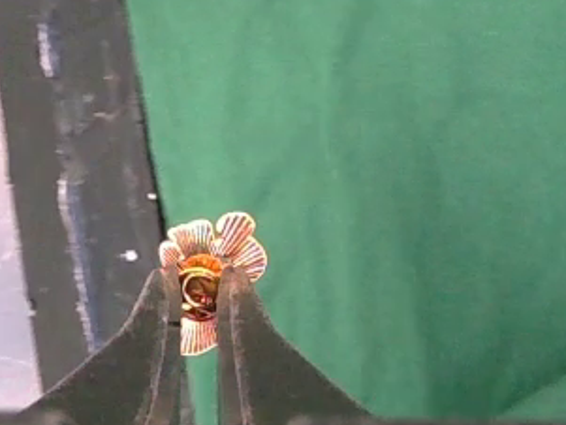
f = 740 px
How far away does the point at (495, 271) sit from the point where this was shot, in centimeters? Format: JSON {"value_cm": 26.4}
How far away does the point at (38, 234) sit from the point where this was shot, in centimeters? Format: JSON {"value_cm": 42.8}
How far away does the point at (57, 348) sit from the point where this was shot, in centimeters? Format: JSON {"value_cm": 42.4}
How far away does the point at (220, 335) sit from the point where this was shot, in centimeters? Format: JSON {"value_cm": 10.8}
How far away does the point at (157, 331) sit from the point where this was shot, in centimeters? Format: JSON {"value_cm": 10.7}
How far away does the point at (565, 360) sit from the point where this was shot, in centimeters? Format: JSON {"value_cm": 25.2}
